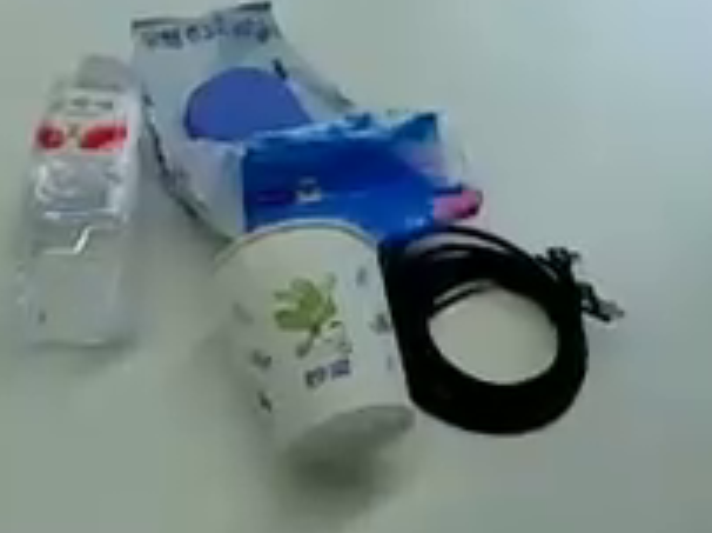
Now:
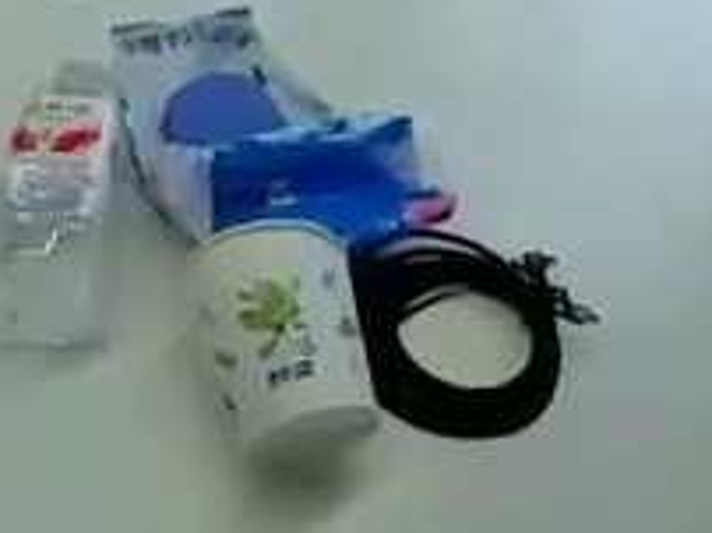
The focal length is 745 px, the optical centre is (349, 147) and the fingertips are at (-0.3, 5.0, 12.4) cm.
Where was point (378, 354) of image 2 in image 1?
[410, 351]
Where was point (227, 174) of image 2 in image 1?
[257, 171]
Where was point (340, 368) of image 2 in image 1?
[375, 367]
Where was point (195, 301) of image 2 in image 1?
[229, 300]
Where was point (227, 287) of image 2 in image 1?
[263, 287]
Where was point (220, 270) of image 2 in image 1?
[254, 269]
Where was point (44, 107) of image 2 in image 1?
[69, 103]
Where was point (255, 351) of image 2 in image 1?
[291, 350]
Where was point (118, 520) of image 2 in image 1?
[150, 522]
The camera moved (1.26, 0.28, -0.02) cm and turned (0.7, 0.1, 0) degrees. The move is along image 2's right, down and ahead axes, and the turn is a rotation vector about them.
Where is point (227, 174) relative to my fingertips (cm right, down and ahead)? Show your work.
Same point in image 1: (257, 171)
Lens distortion: small
Corrected for the turn = (257, 171) rotated by (-0.7, -0.1, 0) degrees = (256, 180)
Disparity in x = 256 - 227 = 29 px
Pixels from centre = 256 - 349 = -93 px
Depth = (focal length * move right - pixels from centre * move ahead) / disparity = (745 * 1.26 - (-93) * (-0.02)) / 29 = (938.7 - 1.86) / 29 = 936.84 / 29 = 32.3 cm
Right of the camera = (x - centre x) * depth / focal length = (227 - 349) * 32.3 / 745 = -5.3 cm
Down from the camera = (y - centre y) * depth / focal length = (174 - 147) * 32.3 / 745 = 1.2 cm
Offset = (right, down, depth) - fingertips = (-5.3, 1.2, 32.3) - (-0.3, 5.0, 12.4) = (-5.0, -3.8, 19.9) cm
Is that point where the fingertips would close? no
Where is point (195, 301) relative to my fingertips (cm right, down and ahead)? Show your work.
Same point in image 1: (229, 300)
Lens distortion: too large to triangulate
Depth by eye ≈ 28.4 cm
Right of the camera ≈ -6.0 cm
Down from the camera ≈ 6.0 cm
Offset = (right, down, depth) - fingertips = (-6.0, 6.0, 28.4) - (-0.3, 5.0, 12.4) = (-5.7, 1.0, 16.0) cm
Is that point where the fingertips would close? no
